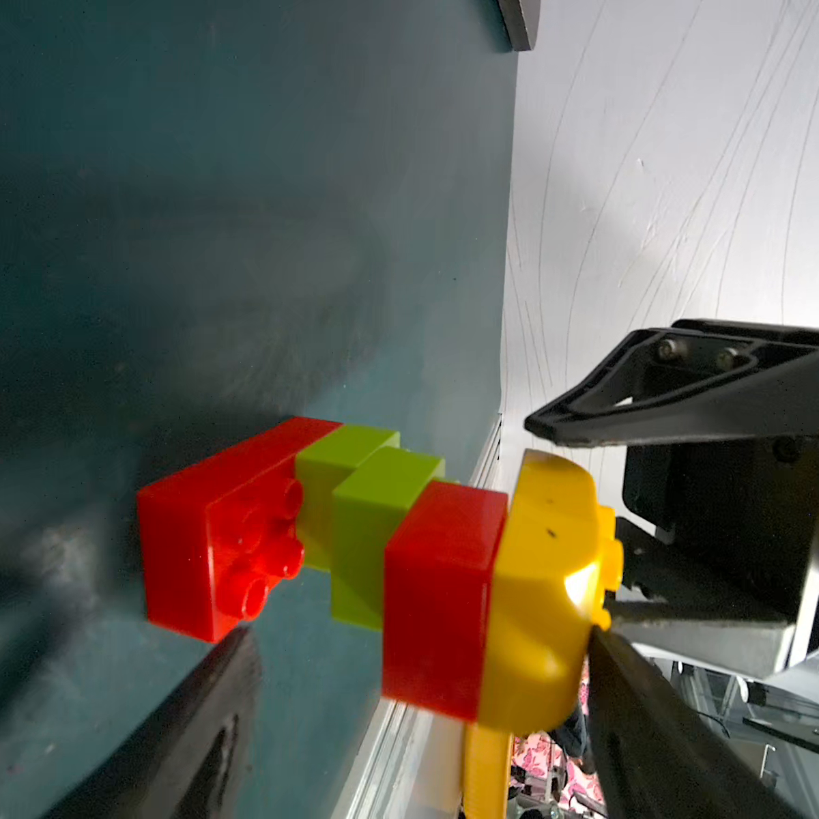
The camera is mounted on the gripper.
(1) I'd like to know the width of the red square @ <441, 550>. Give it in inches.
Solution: 0.7
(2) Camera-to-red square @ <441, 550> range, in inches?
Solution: 3.1
